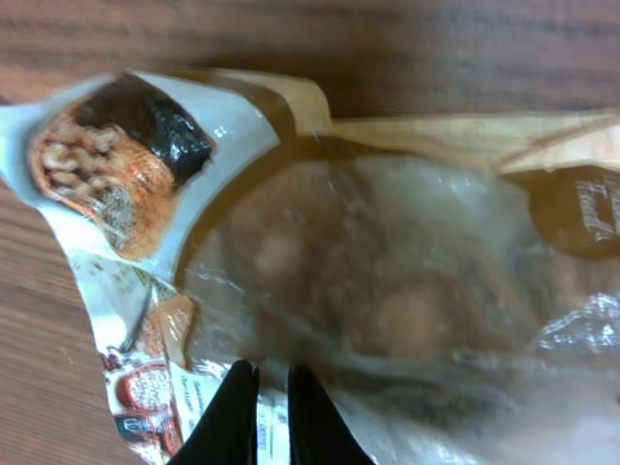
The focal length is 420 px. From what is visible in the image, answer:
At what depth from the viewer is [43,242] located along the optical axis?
127 millimetres

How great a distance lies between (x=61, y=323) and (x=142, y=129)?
0.092m

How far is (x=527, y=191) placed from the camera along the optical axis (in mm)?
100

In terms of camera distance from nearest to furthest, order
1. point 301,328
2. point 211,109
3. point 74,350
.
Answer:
point 211,109 < point 301,328 < point 74,350

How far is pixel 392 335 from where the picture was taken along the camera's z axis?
0.110 metres

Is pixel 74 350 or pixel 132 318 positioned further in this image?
pixel 74 350

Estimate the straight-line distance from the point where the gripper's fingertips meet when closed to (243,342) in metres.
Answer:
0.016

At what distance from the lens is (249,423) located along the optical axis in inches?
2.60

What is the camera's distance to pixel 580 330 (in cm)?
10.5

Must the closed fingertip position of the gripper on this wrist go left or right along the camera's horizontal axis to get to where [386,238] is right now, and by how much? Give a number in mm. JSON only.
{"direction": "right", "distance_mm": 25}

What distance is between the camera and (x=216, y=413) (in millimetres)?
67

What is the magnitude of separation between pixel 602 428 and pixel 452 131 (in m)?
0.090

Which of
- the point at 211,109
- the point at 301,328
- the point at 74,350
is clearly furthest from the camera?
the point at 74,350

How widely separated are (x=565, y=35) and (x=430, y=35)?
27 millimetres

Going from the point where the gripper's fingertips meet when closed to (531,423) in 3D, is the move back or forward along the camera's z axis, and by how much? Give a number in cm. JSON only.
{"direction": "forward", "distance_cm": 2.1}

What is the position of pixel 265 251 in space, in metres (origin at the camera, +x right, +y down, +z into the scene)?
(-0.011, 0.005, 0.105)

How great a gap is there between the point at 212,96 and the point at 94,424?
5.36 inches

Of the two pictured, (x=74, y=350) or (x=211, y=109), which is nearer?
(x=211, y=109)

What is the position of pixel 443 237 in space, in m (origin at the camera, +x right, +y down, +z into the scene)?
(0.032, 0.001, 0.103)

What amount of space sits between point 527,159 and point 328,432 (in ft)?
0.248

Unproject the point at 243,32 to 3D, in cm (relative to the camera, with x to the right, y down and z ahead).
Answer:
(-1.6, -4.8, 9.9)

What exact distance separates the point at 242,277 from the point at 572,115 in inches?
3.35

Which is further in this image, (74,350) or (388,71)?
(74,350)

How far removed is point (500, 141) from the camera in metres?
0.099

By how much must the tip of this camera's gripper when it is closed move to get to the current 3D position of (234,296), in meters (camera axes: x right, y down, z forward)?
(-0.013, -0.018, 0.011)

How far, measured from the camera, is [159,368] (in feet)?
0.354

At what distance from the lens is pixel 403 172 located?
0.100 m
